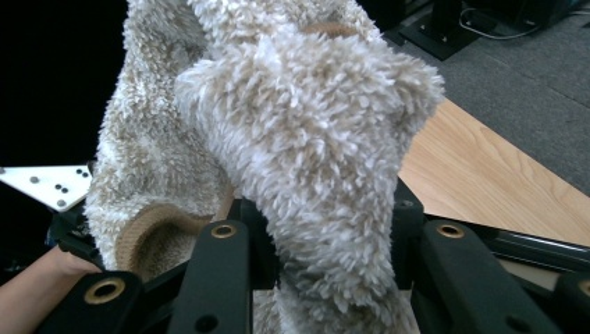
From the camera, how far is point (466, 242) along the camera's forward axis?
0.226 ft

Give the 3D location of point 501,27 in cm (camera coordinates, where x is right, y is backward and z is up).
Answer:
(91.4, -131.4, 61.7)

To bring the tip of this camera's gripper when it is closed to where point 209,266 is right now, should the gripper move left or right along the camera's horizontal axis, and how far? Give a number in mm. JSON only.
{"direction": "left", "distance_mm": 26}

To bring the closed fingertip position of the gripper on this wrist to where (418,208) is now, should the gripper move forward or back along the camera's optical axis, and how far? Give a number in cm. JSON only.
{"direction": "back", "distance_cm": 3.2}

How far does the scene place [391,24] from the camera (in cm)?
129.1

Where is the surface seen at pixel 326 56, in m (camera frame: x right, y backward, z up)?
(0.008, -0.076, 0.028)

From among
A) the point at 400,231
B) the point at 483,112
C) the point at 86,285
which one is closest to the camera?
the point at 86,285

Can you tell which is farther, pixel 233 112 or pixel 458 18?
pixel 458 18

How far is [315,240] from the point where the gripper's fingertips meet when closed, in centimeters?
4.0

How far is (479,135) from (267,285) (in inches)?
17.67

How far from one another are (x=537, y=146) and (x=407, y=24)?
853 mm

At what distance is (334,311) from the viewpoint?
7.8cm

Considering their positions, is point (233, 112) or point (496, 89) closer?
point (233, 112)

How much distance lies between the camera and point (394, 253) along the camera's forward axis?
81 millimetres

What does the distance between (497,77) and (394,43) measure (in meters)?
0.490

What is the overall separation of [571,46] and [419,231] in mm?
1583

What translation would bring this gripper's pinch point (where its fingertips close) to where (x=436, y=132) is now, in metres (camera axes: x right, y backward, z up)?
(0.206, -0.341, 0.061)

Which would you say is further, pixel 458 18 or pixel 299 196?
pixel 458 18

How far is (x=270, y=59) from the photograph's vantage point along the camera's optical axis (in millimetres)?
76

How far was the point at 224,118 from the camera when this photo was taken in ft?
0.253

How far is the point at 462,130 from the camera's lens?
44.2 centimetres

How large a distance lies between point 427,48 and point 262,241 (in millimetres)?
1554

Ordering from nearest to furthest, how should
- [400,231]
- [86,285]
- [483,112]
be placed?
[86,285], [400,231], [483,112]

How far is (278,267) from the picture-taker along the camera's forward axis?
0.265ft

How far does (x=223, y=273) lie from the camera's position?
61 millimetres

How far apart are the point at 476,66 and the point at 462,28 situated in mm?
241

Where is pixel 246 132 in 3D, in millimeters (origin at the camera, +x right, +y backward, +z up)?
(-12, -76, 9)
